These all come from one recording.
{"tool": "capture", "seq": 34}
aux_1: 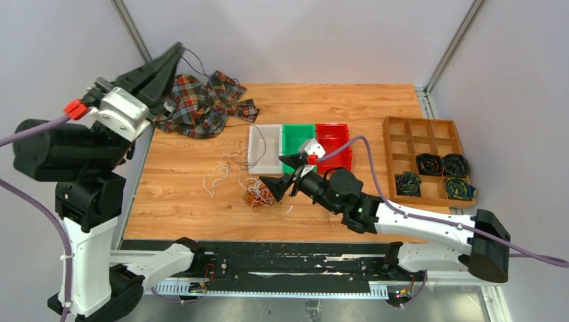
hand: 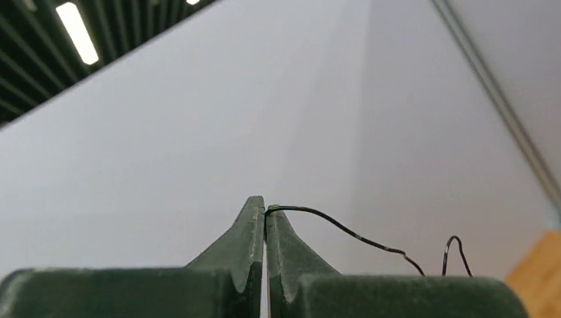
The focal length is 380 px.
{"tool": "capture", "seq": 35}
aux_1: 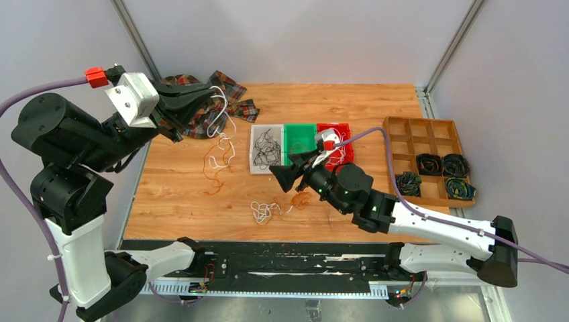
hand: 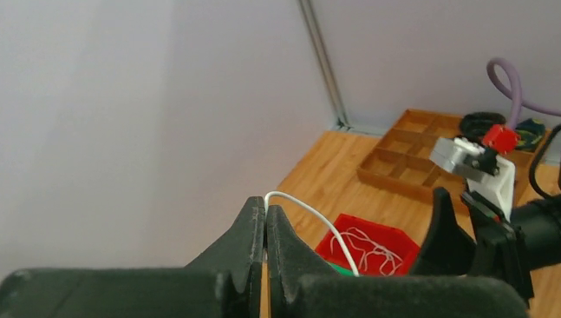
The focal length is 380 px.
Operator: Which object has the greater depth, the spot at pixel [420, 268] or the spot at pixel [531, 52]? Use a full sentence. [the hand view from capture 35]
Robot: Of the two, the spot at pixel [420, 268] and the spot at pixel [531, 52], the farther is the spot at pixel [531, 52].
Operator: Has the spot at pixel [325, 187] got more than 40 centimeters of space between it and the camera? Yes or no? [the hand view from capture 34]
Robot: yes
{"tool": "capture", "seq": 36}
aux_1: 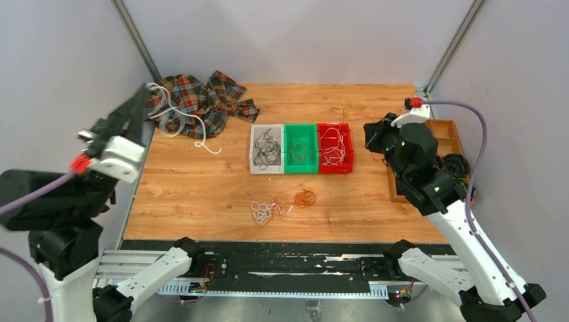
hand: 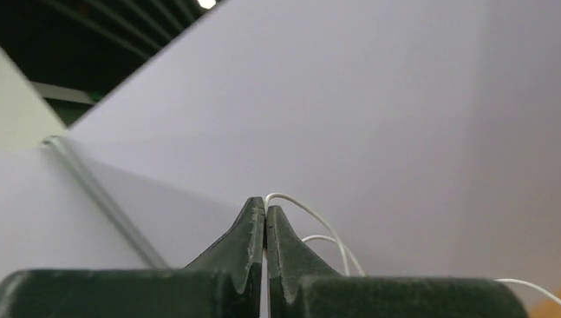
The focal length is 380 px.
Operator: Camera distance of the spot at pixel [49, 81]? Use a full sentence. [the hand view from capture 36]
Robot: The camera's distance to the spot at pixel [49, 81] comes out to 312.3 centimeters.
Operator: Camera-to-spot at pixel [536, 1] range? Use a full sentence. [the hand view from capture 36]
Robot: Along the camera's viewing axis, the spot at pixel [536, 1] is 78.5 centimeters out.
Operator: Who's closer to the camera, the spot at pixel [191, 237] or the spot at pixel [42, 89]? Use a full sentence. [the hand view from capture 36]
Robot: In the depth comparison of the spot at pixel [191, 237] and the spot at pixel [42, 89], the closer one is the spot at pixel [191, 237].
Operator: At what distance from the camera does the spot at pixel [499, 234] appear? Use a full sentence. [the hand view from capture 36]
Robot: The camera is separated from the spot at pixel [499, 234] by 82.0 centimeters.
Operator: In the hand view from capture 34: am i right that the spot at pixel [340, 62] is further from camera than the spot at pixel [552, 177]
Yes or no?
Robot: no
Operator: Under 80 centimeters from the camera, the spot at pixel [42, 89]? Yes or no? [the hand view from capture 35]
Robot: yes
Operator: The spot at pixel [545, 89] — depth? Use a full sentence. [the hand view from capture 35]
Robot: The camera's distance to the spot at pixel [545, 89] comes out to 81.4 centimeters.
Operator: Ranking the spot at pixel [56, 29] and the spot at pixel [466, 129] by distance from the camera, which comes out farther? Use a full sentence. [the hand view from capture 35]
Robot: From the camera's viewpoint, the farther of the spot at pixel [56, 29] and the spot at pixel [466, 129] is the spot at pixel [466, 129].
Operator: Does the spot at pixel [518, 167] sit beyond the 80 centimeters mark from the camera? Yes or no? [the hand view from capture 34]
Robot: yes
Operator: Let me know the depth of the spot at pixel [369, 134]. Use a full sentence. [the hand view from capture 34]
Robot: Seen from the camera, the spot at pixel [369, 134] lies at a depth of 85.3 centimeters.
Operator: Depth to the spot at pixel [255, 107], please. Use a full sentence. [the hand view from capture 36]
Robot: The spot at pixel [255, 107] lies at roughly 79.2 centimeters from the camera.
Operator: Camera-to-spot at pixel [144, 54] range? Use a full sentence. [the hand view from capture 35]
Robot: By my estimate, the spot at pixel [144, 54] is 73.2 centimeters from the camera.
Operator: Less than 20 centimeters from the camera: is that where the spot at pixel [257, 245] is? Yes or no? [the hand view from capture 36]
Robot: yes
